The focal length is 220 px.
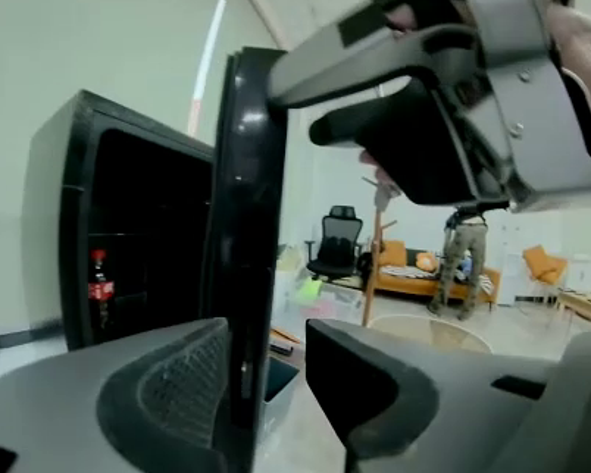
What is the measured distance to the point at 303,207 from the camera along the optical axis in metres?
2.668

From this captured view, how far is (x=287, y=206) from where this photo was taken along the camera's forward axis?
8.756ft

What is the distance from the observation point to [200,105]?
3.220 feet

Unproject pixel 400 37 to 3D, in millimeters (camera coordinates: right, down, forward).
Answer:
(46, -79, 67)

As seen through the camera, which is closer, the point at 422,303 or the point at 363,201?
the point at 422,303

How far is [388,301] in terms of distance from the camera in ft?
8.765

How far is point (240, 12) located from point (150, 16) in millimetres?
865

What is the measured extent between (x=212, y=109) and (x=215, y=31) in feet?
1.639

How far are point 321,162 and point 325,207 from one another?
2.541 ft

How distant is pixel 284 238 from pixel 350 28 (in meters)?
2.648

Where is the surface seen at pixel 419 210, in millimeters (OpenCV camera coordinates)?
(1880, -353, 3168)

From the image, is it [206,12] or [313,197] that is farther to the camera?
[313,197]

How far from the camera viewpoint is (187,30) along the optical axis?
0.744m

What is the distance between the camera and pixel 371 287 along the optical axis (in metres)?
1.101

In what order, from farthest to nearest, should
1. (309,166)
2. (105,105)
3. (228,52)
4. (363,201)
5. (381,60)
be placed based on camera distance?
(363,201) > (309,166) > (228,52) > (105,105) > (381,60)

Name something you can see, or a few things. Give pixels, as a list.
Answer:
- door (247, 206)

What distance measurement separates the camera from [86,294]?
18.7 centimetres

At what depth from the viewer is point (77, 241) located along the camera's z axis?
0.174 meters
